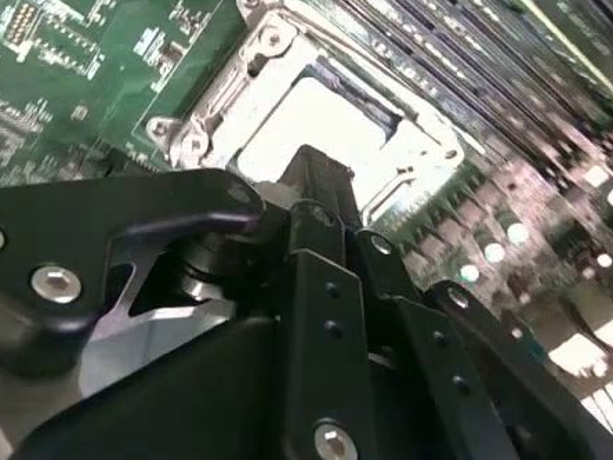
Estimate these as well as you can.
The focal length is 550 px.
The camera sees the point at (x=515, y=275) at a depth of 25.3 cm.
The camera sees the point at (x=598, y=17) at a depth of 18.0 cm.
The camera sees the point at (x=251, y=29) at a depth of 17.7 cm.
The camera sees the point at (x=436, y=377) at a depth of 8.6 cm.
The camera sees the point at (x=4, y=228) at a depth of 7.5 cm.
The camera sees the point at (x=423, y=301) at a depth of 12.2 cm.
